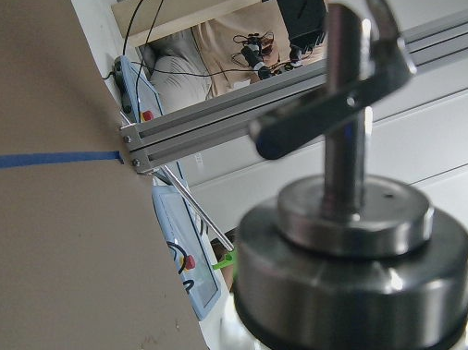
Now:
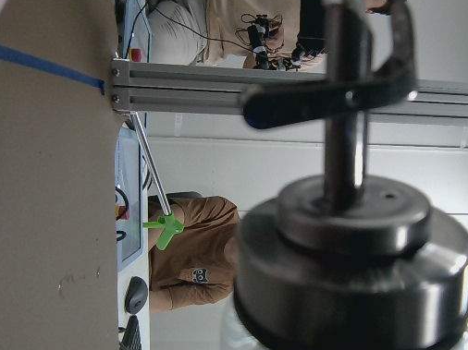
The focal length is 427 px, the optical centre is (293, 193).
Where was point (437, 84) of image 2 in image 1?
[432, 25]
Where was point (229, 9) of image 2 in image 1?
[219, 41]
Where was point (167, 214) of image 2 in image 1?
[231, 250]
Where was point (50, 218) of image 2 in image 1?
[111, 291]
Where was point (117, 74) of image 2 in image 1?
[128, 140]
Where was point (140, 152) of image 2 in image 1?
[185, 203]
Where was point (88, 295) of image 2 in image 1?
[175, 349]
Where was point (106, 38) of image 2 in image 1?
[108, 112]
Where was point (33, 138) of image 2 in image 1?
[68, 226]
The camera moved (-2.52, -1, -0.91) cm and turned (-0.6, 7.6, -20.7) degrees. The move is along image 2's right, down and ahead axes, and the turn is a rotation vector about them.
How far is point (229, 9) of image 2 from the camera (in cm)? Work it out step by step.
Same point in image 1: (219, 41)
Lens distortion: small
With the camera's turn undone = (219, 41) rotated by (0.6, -7.6, 20.7) degrees = (222, 5)
Shift in x = 222 - 229 = -7 px, too small to triangulate
Depth by eye ≈ 157.2 cm
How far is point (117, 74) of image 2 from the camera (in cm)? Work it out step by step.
Same point in image 1: (128, 140)
Lens distortion: small
With the camera's turn undone = (128, 140) rotated by (0.6, -7.6, 20.7) degrees = (93, 63)
Shift in x = 93 - 117 = -24 px
Pixels from centre = 93 - 293 = -200 px
Depth = (focal length × move right - pixels from centre × move ahead) / shift = (427 × (-2.52) - (-200) × (-0.91)) / (-24) = (-1076.04 - 182) / (-24) = -1258.04 / (-24) = 52.4 cm
